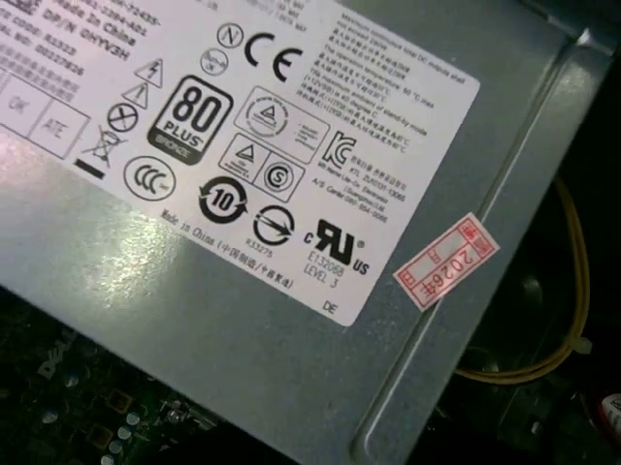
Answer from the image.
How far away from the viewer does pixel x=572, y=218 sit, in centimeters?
12.2 centimeters
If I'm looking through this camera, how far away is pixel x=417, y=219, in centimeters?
5.7 centimeters
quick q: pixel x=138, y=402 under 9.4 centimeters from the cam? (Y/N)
N
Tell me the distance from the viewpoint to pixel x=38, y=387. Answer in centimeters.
18.8 centimeters
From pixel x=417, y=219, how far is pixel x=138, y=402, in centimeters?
18.6 centimeters
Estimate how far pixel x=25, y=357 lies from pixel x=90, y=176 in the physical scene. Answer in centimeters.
18.6 centimeters
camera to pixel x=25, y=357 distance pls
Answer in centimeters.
18.9 centimeters
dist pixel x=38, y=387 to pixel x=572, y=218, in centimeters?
24.2 centimeters
